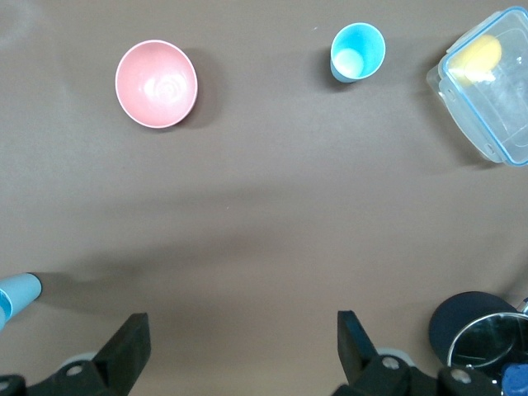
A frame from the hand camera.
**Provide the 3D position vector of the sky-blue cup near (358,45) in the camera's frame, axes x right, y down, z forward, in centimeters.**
[14.8, -24.6, 50.7]

